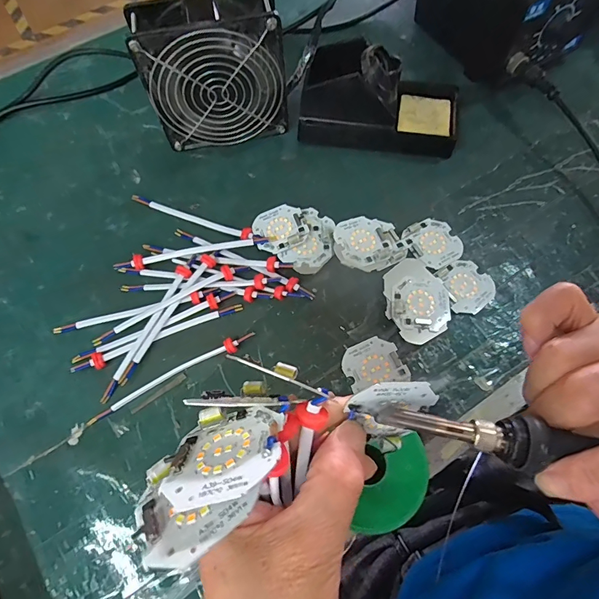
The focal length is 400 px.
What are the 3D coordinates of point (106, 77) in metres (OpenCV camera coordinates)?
(-0.215, -0.247, 0.442)

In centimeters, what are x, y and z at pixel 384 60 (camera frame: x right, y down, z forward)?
(7.5, -21.1, 35.0)

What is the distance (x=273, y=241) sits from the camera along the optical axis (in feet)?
1.152

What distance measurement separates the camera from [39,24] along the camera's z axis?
62.51 inches

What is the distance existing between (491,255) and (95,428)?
0.359 meters

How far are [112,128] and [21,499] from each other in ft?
1.146

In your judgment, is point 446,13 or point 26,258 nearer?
point 26,258

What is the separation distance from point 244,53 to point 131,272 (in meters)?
0.205

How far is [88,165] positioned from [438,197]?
34.9cm

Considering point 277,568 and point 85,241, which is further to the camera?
point 85,241

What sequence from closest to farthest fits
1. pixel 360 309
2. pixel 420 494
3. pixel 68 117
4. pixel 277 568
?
1. pixel 277 568
2. pixel 420 494
3. pixel 360 309
4. pixel 68 117

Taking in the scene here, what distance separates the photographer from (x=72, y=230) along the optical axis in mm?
371

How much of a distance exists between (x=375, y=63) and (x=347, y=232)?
5.71 inches

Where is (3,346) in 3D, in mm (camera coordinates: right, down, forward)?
(-247, 39, 331)

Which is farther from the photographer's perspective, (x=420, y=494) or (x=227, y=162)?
(x=227, y=162)

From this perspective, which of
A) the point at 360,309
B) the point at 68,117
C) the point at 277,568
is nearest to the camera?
the point at 277,568

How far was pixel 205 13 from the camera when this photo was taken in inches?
11.74

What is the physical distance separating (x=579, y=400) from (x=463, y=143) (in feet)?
1.000

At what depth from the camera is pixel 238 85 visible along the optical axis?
344 millimetres

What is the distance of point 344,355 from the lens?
0.320 meters

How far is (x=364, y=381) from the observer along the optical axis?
12.33 inches

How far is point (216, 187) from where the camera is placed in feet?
1.269

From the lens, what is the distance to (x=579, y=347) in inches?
6.95
